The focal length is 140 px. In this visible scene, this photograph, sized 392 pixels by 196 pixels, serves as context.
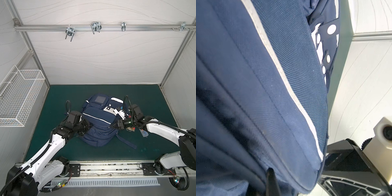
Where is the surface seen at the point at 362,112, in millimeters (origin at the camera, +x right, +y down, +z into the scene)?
(323, 68, 771)

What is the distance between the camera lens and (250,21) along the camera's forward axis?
70mm

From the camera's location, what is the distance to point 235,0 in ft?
0.202

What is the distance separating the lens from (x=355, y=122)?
77.7cm

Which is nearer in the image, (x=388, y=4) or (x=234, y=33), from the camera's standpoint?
(x=234, y=33)

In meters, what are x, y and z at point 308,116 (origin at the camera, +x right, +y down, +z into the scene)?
(0.011, 0.016, 0.127)

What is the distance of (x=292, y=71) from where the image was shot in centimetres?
11.1

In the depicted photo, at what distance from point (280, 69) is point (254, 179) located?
68mm

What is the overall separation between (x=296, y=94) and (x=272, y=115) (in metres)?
0.032

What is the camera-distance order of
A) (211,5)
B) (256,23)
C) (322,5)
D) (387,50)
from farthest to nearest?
1. (387,50)
2. (322,5)
3. (256,23)
4. (211,5)

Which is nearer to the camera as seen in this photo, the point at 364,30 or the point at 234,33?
the point at 234,33

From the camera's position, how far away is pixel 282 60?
0.330ft

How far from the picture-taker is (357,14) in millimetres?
729

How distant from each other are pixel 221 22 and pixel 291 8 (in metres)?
0.064

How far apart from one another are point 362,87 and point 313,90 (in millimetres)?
723

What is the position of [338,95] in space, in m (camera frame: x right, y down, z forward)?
(0.232, -0.012, 0.840)

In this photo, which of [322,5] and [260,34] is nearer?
[260,34]

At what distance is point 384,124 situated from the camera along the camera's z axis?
8.39 inches

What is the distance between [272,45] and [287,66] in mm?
22

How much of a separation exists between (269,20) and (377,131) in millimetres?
203

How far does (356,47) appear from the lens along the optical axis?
840 mm

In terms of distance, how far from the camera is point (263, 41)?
0.263ft

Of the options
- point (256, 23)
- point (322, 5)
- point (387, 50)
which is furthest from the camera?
point (387, 50)
